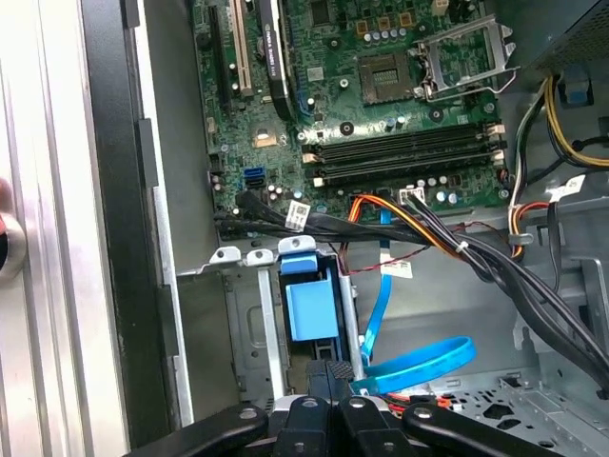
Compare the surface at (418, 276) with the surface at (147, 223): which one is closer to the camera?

The surface at (147, 223).

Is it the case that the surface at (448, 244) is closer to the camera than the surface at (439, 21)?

Yes.

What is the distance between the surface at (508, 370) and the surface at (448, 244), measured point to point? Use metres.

~0.147 m.

